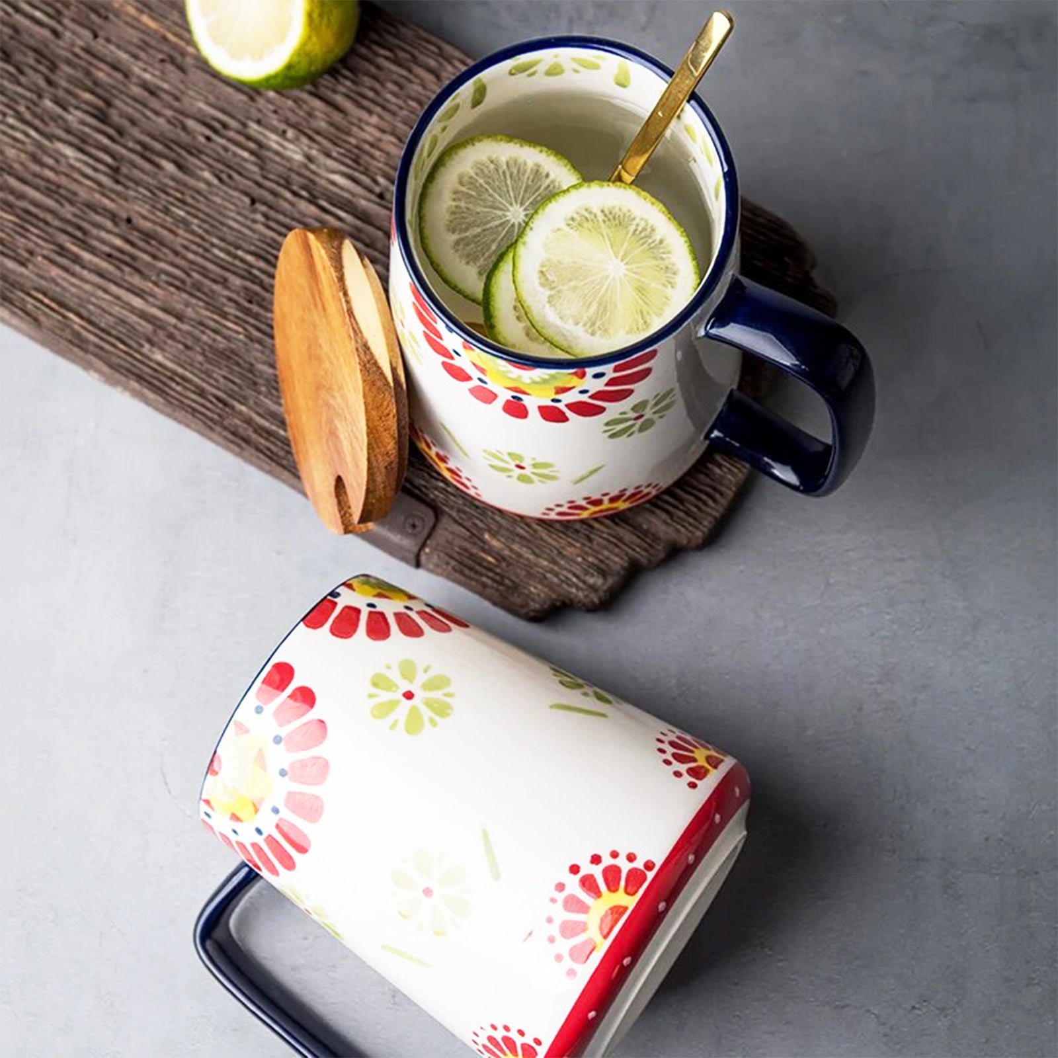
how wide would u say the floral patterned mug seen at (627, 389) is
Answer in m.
About 0.101 metres.
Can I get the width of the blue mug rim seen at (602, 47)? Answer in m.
About 0.086 metres.
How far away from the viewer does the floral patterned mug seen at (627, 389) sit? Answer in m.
About 0.599 metres.
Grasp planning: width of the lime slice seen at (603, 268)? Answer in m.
About 0.046 metres.
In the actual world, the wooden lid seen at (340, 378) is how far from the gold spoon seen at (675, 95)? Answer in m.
About 0.121 metres.
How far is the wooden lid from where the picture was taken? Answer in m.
About 0.646 metres.
